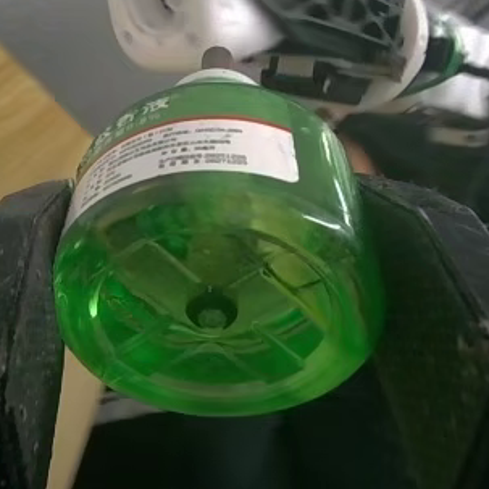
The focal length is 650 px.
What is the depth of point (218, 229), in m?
0.07
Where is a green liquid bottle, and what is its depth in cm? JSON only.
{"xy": [217, 281], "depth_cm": 7.9}
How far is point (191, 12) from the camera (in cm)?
18.9
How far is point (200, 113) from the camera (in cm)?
8.6
